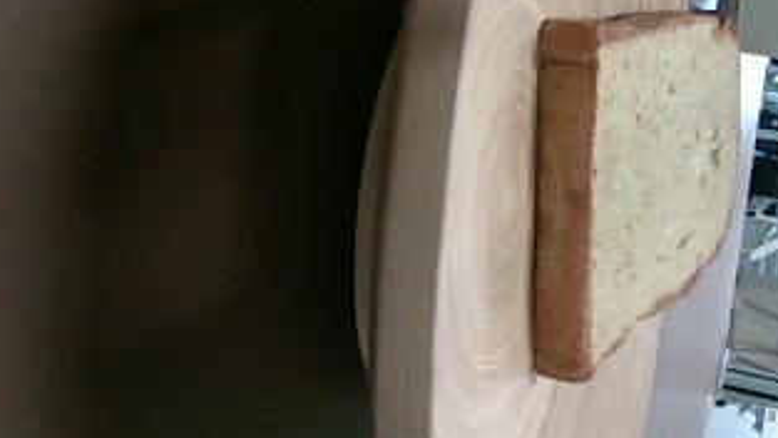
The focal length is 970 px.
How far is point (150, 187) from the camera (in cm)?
15.7
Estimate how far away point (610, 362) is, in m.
0.374
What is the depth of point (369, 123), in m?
0.225
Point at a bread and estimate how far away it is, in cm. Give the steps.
Pixel: (640, 93)
Edges: (632, 324), (641, 15)
Span in pixels = sqrt((641 - 632)^2 + (324 - 15)^2) = 309 px
Actual span ≈ 9.5 cm
Depth = focal length * actual span / span in pixels = 970 * 9.5 / 309 = 29.8 cm
